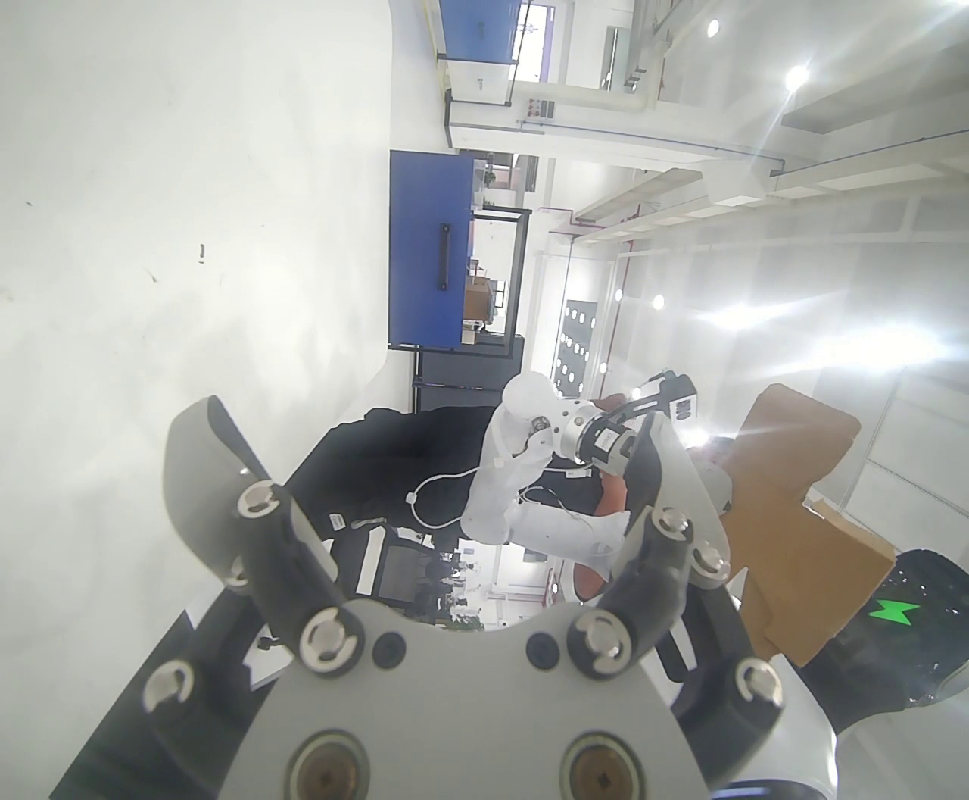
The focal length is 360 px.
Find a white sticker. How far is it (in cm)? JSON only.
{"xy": [607, 437], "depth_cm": 42.1}
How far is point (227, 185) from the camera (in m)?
0.23
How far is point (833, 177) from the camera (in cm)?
388.8
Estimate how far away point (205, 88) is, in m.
0.20
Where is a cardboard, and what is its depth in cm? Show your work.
Location: (815, 570)
Edge pixels: (765, 391), (832, 636)
Size in pixels = √((832 − 765)² + (636 − 391)²) = 254 px
Actual size ≈ 21.2 cm
Depth = focal length × actual size ÷ size in pixels = 360 × 21.2 ÷ 254 = 30.0 cm
